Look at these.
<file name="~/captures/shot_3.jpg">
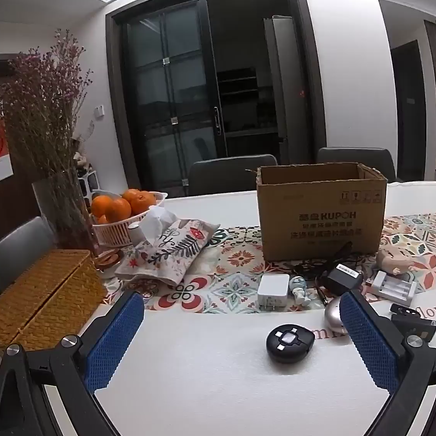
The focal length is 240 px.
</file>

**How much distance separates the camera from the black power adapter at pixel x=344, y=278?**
326 mm

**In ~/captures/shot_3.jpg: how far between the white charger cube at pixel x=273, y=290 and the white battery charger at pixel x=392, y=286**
198 mm

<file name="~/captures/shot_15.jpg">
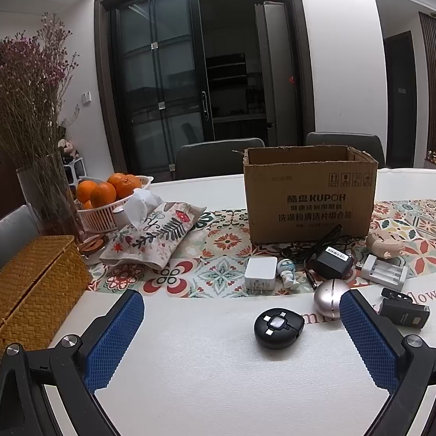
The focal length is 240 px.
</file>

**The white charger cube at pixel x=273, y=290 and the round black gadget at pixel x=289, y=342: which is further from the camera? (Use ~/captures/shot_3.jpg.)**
the white charger cube

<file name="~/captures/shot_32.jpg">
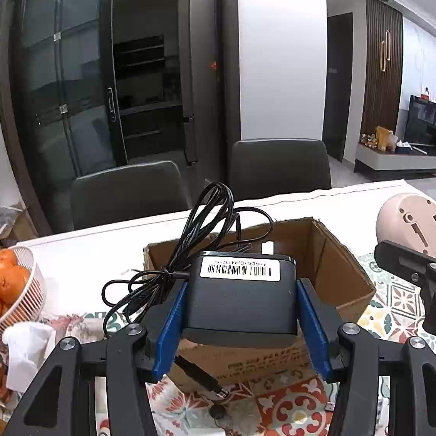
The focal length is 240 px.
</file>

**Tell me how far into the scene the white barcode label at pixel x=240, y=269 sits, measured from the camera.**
107 mm

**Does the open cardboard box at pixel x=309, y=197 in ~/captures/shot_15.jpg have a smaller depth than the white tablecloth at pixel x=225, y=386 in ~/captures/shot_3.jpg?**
no

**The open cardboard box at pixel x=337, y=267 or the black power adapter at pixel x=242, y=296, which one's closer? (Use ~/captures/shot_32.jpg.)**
the black power adapter

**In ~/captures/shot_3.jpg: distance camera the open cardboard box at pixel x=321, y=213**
380 mm

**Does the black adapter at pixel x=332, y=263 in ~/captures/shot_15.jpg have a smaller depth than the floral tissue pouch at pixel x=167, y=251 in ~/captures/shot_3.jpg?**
yes

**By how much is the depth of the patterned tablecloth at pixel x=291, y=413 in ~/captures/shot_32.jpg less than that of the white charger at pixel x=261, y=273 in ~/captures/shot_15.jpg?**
108 mm

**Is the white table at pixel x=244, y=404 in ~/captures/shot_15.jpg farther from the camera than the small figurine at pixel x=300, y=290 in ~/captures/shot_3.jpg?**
no

